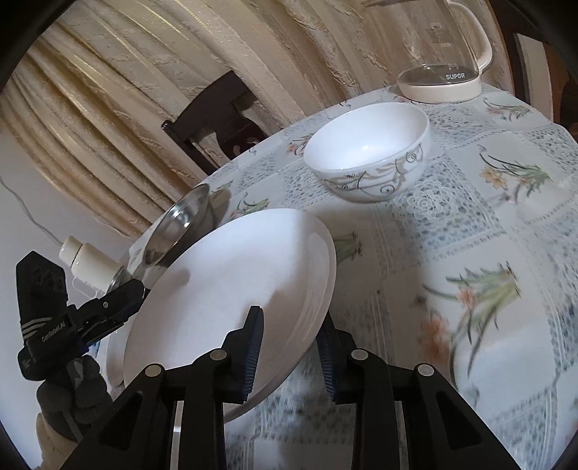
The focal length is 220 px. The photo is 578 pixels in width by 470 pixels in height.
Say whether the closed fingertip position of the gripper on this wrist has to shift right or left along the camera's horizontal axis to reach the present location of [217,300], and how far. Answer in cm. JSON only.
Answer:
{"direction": "left", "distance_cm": 6.3}

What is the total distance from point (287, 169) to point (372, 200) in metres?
0.169

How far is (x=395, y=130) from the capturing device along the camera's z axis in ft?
0.566

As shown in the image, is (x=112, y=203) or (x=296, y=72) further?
(x=112, y=203)

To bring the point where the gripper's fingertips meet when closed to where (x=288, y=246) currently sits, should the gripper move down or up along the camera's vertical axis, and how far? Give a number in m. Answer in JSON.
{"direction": "up", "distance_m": 0.042}

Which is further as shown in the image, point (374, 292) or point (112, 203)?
point (112, 203)

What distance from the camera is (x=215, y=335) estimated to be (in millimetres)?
157

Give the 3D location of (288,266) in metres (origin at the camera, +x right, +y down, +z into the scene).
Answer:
(-0.002, 0.009, 0.159)

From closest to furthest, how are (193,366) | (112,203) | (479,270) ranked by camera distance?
(193,366)
(479,270)
(112,203)

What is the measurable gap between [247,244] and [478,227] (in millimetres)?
185

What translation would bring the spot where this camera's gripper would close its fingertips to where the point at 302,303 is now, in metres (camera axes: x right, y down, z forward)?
(0.006, -0.006, 0.008)

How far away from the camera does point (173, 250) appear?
26.2 cm

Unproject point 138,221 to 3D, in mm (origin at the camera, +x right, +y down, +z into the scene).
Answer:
(-747, -158, 898)

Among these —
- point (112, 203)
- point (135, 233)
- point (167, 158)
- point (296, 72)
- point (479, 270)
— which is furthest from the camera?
point (135, 233)

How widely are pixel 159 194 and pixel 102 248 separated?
0.594 metres

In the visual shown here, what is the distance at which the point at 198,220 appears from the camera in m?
0.277

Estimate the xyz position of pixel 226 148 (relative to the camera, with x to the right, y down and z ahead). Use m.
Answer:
(-0.222, -0.363, 0.684)

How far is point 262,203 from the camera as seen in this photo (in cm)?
28.4

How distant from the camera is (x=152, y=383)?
2.20 inches

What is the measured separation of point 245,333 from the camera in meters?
0.092

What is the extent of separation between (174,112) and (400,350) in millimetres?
874

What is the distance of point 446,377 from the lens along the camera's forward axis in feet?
0.273

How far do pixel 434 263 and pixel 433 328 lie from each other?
4.3 centimetres

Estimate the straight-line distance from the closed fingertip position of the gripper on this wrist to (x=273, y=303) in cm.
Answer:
2.6

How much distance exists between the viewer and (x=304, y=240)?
0.154 meters

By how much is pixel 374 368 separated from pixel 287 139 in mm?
397

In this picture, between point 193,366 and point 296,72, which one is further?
point 296,72
